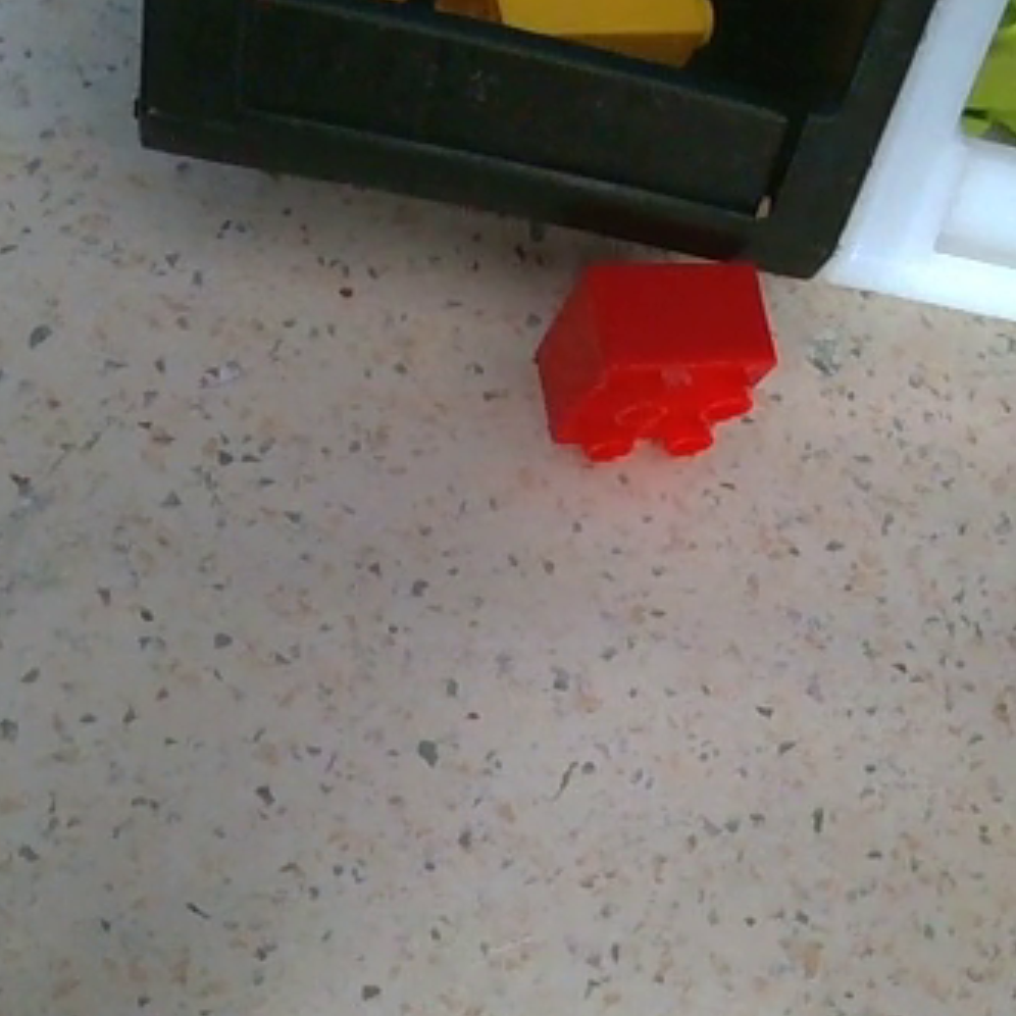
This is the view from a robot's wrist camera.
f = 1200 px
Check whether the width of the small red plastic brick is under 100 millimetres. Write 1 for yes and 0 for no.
1
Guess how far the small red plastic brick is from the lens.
The photo places the small red plastic brick at a depth of 196 millimetres.
